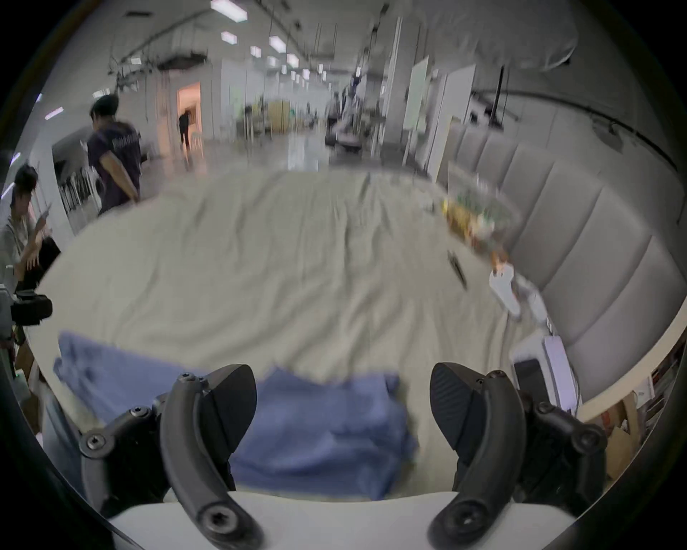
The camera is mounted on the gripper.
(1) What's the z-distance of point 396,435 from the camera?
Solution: 18.5 cm.
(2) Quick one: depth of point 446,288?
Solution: 38.1 cm.
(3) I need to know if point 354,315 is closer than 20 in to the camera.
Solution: Yes.
